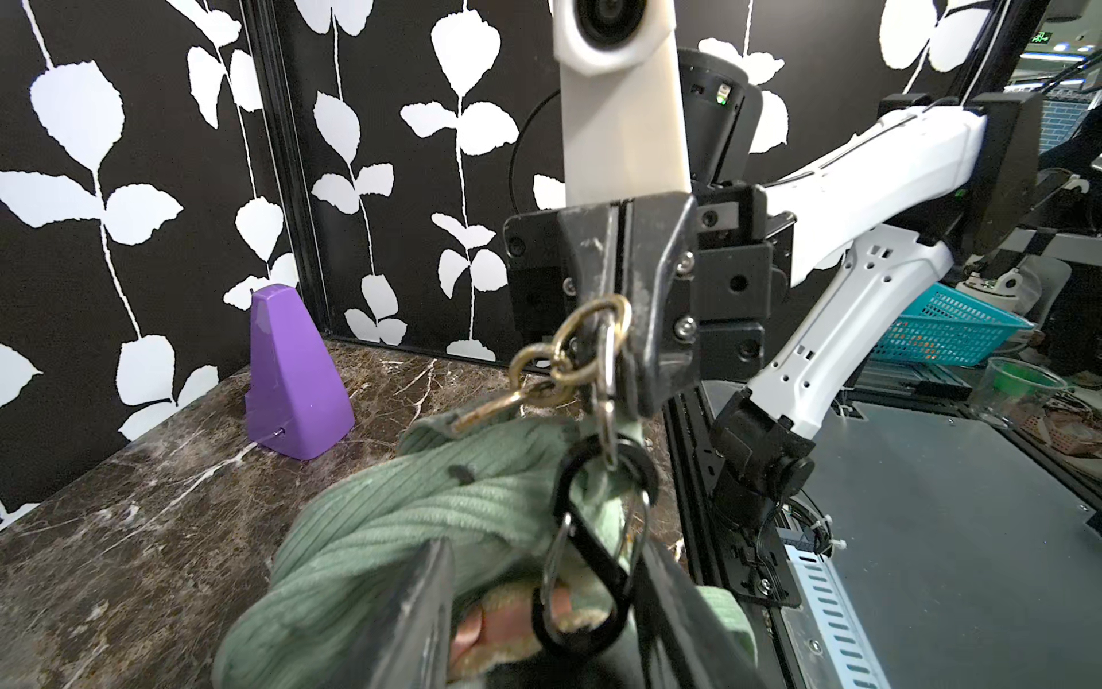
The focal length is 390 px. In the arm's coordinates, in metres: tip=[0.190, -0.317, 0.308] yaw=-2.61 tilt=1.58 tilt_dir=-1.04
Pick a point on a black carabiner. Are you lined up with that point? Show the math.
Black carabiner: pixel (606, 565)
Spot straight below the gripper: (541, 552)
Gap right in the picture ≈ 0.014 m
Gap up in the picture ≈ -0.010 m
Picture right, in the arm's axes = (cos(yaw), sin(yaw)) = (cos(-2.61), sin(-2.61)) = (-0.862, -0.507)
Picture up, in the arm's axes = (-sin(yaw), cos(yaw)) = (0.507, -0.862)
Move = gap right * picture right + gap up * picture up = 0.014 * (-0.862, -0.507) + (-0.010) * (0.507, -0.862) = (-0.017, 0.002) m
Target = tip + move = (0.190, -0.317) + (-0.017, 0.002) = (0.173, -0.315) m
Distance to move = sqrt((-0.017)^2 + 0.002^2) = 0.017 m
Lined up (within 0.02 m)? 0.017 < 0.02, so yes
